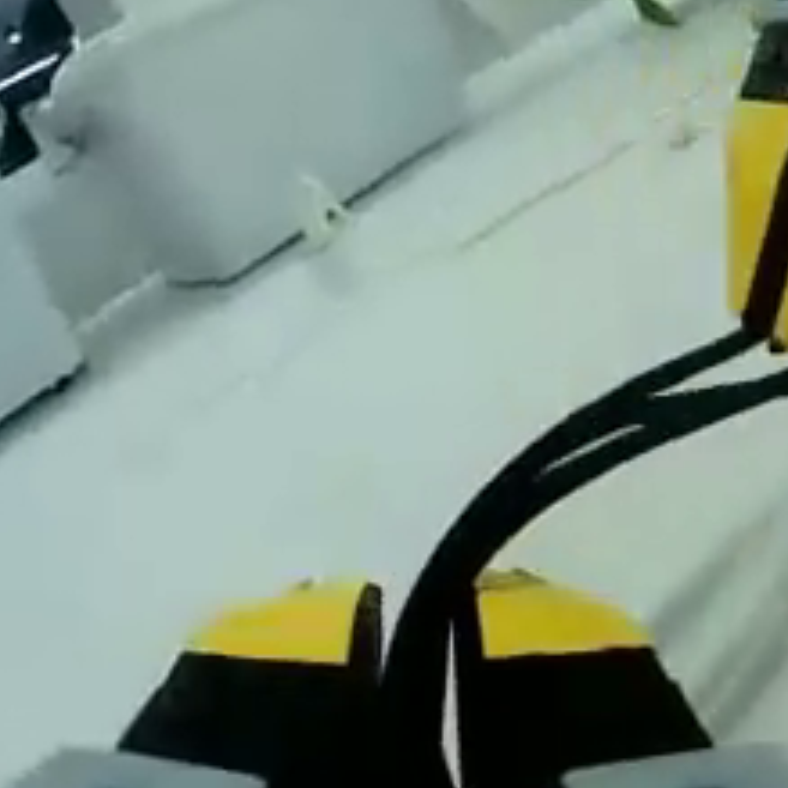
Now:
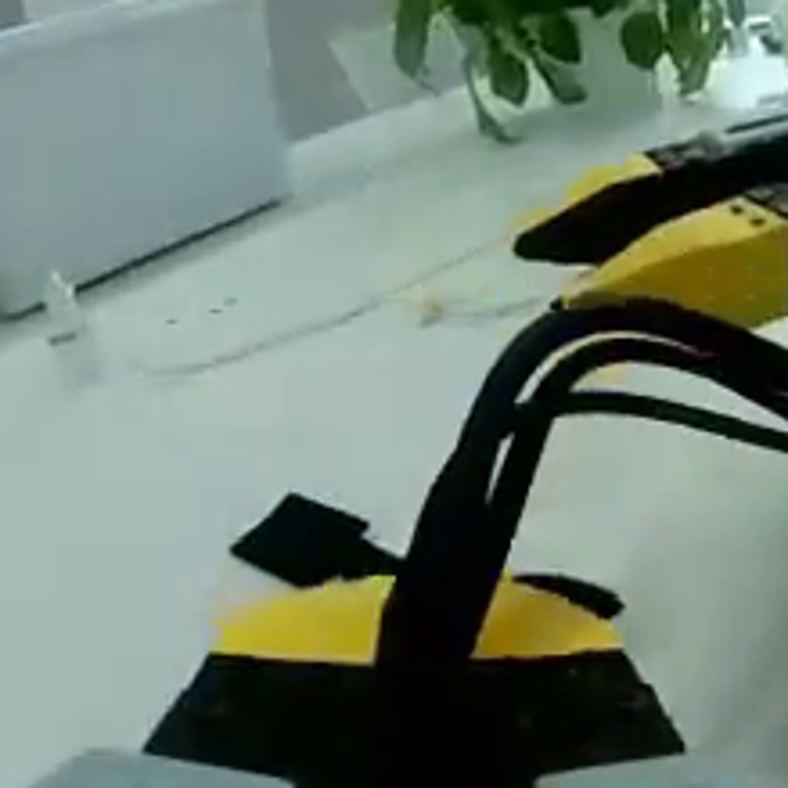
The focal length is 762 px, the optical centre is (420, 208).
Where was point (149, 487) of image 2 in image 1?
[470, 335]
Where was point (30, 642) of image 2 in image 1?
[403, 491]
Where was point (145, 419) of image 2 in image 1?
[433, 293]
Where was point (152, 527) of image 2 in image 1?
[495, 358]
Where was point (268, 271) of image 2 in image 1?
[491, 167]
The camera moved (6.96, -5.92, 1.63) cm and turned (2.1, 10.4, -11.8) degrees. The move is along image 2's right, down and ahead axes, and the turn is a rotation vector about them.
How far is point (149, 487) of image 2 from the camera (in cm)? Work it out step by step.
In image 1: (470, 335)
Lens distortion: too large to triangulate
Depth by eye ~ 30.3 cm
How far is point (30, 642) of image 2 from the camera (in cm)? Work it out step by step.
In image 1: (403, 491)
Lens distortion: too large to triangulate
Depth by eye ~ 20.8 cm
